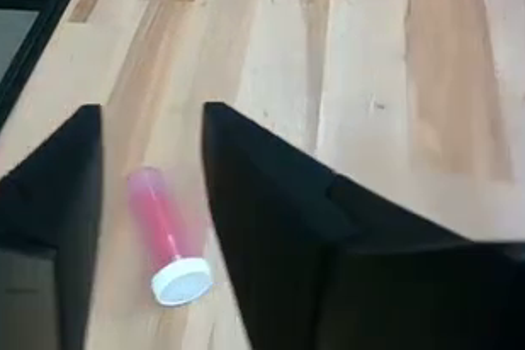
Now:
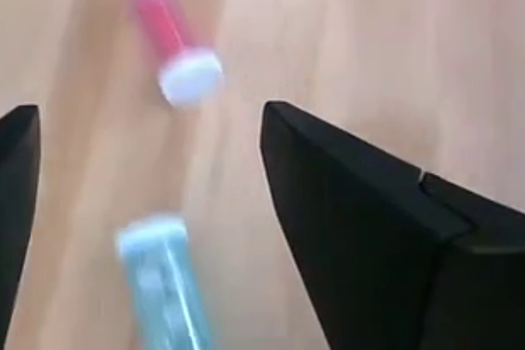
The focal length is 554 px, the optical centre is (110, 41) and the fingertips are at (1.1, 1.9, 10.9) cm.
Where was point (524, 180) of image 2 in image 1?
out of view
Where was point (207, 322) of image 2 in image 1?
out of view
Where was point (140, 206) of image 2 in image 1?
out of view
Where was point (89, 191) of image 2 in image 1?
out of view
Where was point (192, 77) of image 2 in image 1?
[184, 282]
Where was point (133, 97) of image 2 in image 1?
[123, 297]
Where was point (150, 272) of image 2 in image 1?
out of view
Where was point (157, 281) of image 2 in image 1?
out of view
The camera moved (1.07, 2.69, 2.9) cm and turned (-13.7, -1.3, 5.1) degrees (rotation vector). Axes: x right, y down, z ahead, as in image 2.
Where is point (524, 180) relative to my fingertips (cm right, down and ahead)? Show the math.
In image 1: out of view, so can't triangulate
Depth by eye ≈ 19.3 cm
Right of the camera ≈ 14.6 cm
Down from the camera ≈ 4.9 cm
From the fingertips = (right, down, depth) - fingertips = (14.6, 4.9, 19.3) - (1.1, 1.9, 10.9) = (13.5, 3.0, 8.4) cm
Between the fingers? no
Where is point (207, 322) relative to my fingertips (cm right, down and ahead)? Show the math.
In image 1: out of view, so can't triangulate
Depth by eye ≈ 20.8 cm
Right of the camera ≈ 3.7 cm
Down from the camera ≈ 10.7 cm
From the fingertips = (right, down, depth) - fingertips = (3.7, 10.7, 20.8) - (1.1, 1.9, 10.9) = (2.6, 8.8, 9.9) cm
Between the fingers? no
